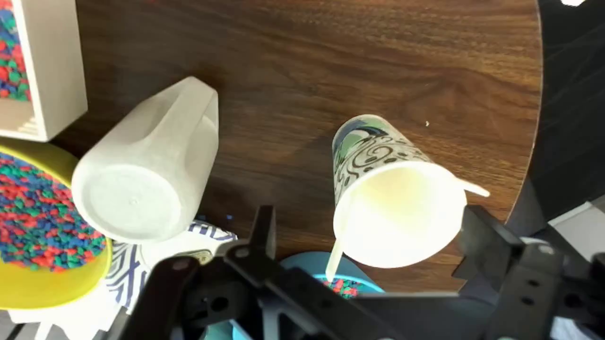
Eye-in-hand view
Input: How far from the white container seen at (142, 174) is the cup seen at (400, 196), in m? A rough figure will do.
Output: It's about 0.17m.
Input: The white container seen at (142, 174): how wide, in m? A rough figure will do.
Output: My estimate is 0.08m.
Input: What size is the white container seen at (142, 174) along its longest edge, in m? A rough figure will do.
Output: Around 0.12m, longest side.
